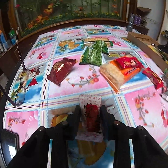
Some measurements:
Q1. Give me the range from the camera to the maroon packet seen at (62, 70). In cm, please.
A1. 15.5 cm

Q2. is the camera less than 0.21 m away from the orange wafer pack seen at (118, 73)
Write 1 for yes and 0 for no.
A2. 1

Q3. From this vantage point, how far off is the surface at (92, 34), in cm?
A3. 33.3 cm

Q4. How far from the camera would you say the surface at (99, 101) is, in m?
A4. 0.115 m

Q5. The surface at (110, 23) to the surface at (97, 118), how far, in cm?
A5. 146.0 cm

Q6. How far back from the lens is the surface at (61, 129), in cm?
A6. 6.9 cm

